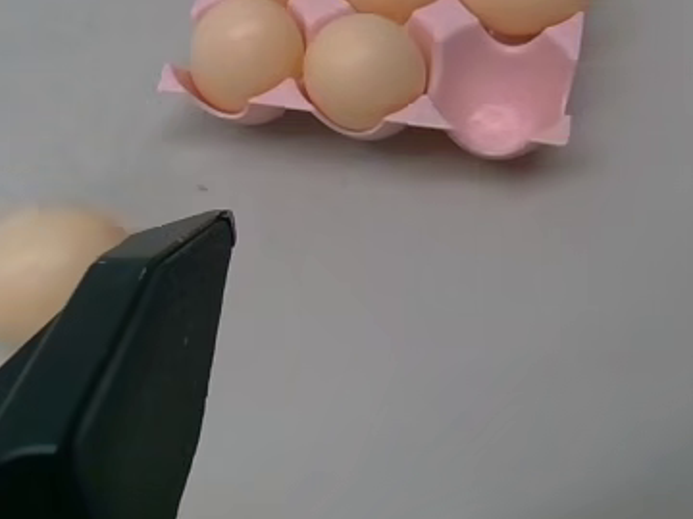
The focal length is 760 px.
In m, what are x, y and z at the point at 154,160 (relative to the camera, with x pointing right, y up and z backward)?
(-0.065, 0.034, -0.265)

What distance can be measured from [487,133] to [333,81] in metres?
0.057

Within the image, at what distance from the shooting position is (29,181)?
0.872 ft

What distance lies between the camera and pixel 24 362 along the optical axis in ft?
0.228

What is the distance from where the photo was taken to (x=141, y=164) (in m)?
0.264

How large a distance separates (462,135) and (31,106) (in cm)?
16.4

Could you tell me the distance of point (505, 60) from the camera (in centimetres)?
25.2

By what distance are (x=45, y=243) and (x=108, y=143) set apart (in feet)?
0.225

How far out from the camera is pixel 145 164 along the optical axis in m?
0.264

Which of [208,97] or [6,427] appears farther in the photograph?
[208,97]

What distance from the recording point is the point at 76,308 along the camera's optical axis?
0.073 m

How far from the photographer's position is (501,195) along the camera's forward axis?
0.241 meters

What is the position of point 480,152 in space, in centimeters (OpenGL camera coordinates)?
(4.2, 3.3, -23.3)

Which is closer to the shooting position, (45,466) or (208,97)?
(45,466)

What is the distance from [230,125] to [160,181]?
1.26 inches

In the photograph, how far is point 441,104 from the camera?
244 millimetres

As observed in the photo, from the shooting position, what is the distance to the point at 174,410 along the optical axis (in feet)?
0.259

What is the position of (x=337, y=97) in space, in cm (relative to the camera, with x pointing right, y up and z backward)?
(-0.2, 4.9, -22.6)

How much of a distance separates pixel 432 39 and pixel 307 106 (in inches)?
1.92

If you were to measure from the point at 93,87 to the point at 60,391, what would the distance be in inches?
9.73
